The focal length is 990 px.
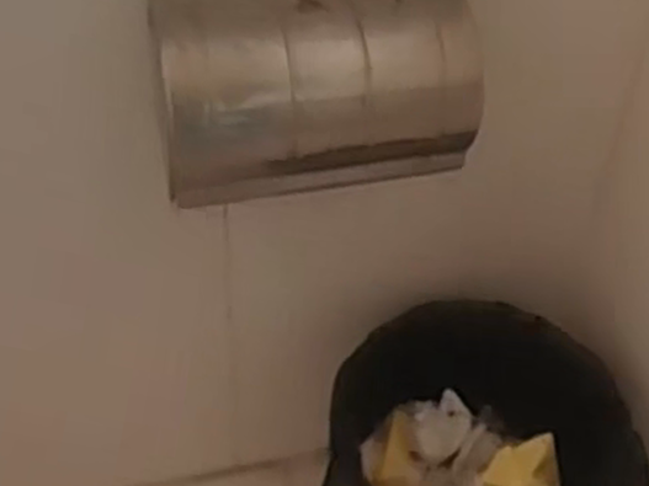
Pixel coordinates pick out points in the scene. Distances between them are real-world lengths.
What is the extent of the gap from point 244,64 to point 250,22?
0.03 metres

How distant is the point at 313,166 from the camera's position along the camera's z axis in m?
0.66

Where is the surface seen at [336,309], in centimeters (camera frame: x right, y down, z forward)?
(1.3, 6.3, 96.6)

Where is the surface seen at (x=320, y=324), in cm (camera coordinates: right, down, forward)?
(-0.3, 7.8, 97.6)

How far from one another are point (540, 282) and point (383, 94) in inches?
15.90

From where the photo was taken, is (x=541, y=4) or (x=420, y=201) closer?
(x=541, y=4)

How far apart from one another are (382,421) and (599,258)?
0.26 meters

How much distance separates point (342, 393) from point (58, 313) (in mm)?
377

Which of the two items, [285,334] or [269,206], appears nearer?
[269,206]

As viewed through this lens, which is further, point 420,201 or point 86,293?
point 86,293

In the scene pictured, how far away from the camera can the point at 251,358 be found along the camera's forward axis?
965mm

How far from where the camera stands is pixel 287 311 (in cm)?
94.1

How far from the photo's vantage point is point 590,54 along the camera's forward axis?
2.667 ft

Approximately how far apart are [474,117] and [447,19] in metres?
0.07

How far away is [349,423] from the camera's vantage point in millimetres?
890

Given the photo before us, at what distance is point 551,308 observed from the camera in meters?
0.98

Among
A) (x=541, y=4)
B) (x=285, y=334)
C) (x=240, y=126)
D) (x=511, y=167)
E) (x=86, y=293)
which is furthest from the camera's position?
(x=86, y=293)

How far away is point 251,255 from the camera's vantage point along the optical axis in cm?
86.3

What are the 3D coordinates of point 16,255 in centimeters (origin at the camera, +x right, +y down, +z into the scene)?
(-31.3, 1.1, 102.9)

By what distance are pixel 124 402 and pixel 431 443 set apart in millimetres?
345

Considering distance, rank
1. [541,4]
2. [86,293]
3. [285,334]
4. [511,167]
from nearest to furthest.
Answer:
[541,4]
[511,167]
[285,334]
[86,293]

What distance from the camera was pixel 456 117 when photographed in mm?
642

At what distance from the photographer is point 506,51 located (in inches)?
31.71
